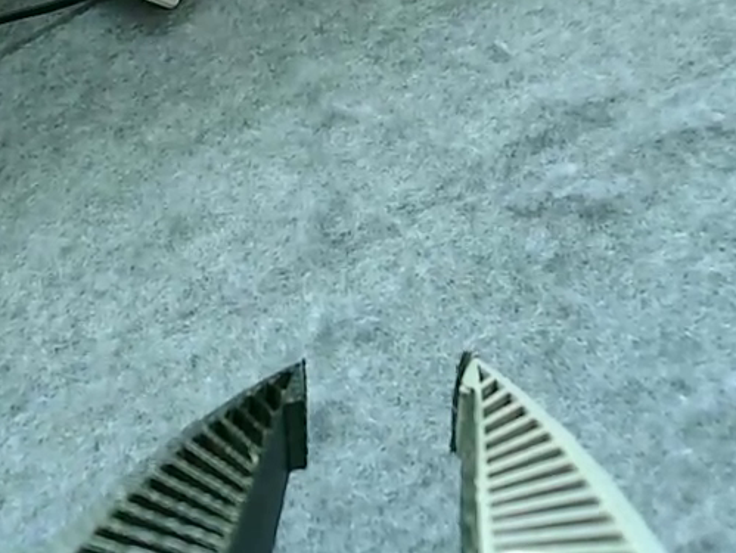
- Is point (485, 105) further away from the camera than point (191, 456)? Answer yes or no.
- yes
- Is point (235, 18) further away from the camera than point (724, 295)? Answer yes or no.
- yes
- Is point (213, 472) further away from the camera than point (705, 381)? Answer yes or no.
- no
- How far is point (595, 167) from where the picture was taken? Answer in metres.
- about 0.198 meters
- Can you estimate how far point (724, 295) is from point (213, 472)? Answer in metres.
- about 0.136 meters
